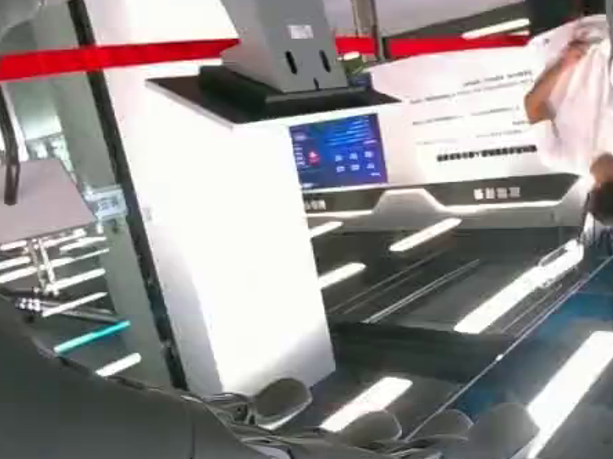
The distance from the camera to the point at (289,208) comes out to 13.4 feet.
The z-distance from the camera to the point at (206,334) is 11.9 feet.
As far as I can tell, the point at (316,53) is 4.4 feet from the camera.
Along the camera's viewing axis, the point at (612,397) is 10.0 feet out.
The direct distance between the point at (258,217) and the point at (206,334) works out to 2.7 feet.
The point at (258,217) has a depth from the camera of 12.8 feet.
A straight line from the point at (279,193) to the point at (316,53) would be 8.8 feet long.
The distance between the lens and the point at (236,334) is 12.3 feet.
